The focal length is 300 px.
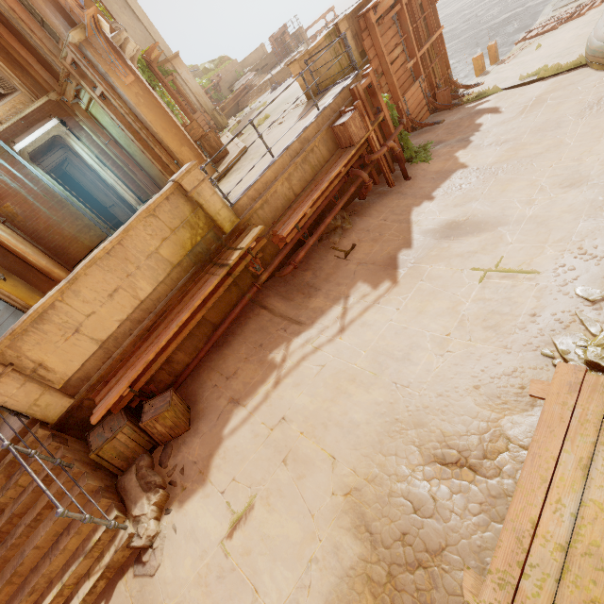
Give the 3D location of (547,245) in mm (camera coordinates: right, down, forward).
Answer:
(4331, -989, 5320)

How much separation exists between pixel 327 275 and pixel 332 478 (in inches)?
182

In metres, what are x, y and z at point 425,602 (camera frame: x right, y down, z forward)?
(1.12, 2.73, 2.74)

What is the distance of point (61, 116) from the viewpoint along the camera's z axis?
1020 cm

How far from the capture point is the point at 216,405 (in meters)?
5.66

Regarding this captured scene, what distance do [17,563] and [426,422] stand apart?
595 cm

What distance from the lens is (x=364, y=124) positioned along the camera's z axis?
8.08 metres

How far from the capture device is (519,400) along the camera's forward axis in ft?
11.9

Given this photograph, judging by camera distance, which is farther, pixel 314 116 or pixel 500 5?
pixel 500 5

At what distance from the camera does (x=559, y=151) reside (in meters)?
7.47

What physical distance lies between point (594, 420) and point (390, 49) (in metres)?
14.1

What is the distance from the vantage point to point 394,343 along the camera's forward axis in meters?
5.22

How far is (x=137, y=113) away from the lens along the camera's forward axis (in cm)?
895

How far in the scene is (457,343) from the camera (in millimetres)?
4703

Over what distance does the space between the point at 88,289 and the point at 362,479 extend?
541 cm

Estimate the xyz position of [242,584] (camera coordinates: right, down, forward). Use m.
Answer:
(-0.70, 3.31, 3.53)

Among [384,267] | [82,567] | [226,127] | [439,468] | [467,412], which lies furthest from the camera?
[226,127]

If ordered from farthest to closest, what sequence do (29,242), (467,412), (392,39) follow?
(392,39), (29,242), (467,412)

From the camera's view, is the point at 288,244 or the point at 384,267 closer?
the point at 384,267

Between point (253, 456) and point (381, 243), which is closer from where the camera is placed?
point (253, 456)

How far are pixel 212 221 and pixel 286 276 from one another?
219 centimetres

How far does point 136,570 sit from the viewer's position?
157 inches

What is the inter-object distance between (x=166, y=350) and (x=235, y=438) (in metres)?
2.26
